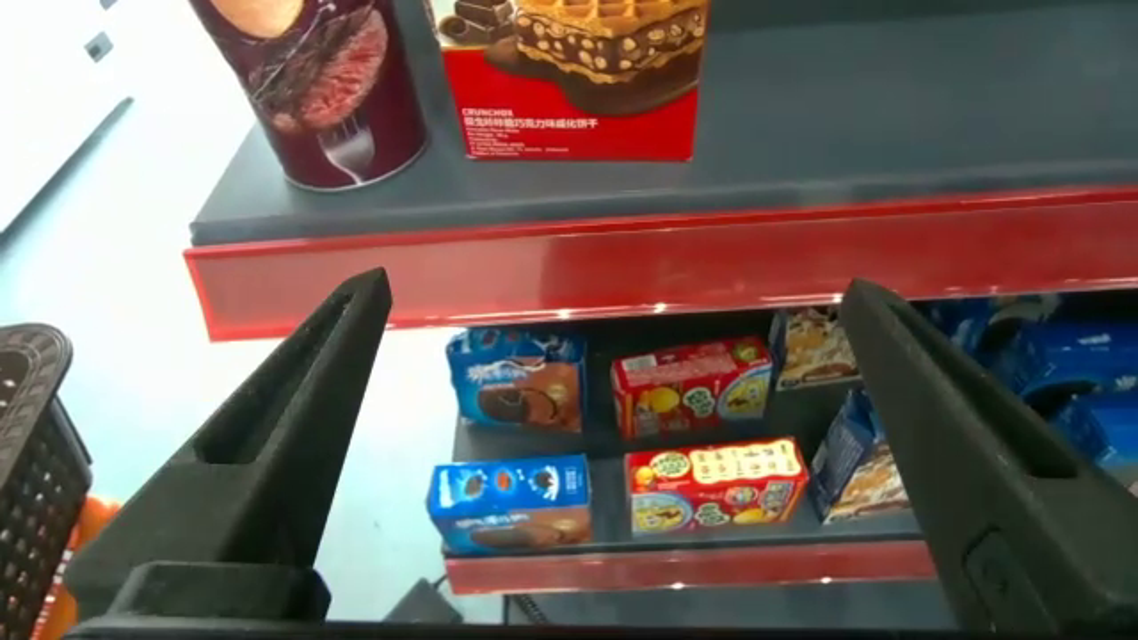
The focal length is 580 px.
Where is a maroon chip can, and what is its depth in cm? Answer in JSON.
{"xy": [329, 89], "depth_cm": 20.4}
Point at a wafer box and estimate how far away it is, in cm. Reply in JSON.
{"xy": [569, 72], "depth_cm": 20.3}
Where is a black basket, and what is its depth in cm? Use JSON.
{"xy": [29, 463], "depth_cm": 24.8}
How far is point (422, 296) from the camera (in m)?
0.226
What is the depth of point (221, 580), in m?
0.065
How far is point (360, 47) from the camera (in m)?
0.199
